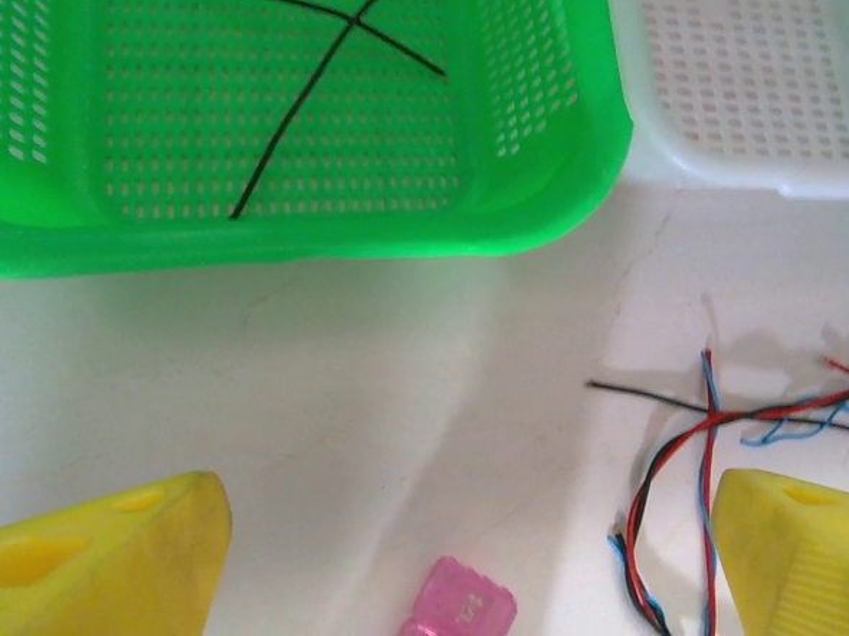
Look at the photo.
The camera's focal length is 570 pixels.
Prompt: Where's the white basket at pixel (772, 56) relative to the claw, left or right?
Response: right

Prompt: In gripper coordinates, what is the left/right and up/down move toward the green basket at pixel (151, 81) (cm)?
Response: 15.4 to the left; 4.5 up

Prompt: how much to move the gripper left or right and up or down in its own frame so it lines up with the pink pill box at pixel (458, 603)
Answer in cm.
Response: 0.4 to the left; 15.1 down

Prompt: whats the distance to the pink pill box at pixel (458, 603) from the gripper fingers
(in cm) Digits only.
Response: 17.5

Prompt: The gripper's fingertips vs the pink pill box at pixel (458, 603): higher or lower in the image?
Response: higher

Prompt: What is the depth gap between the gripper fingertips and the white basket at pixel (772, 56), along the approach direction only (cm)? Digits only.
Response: 32.0

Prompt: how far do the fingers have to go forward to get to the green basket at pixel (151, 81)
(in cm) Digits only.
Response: 22.0

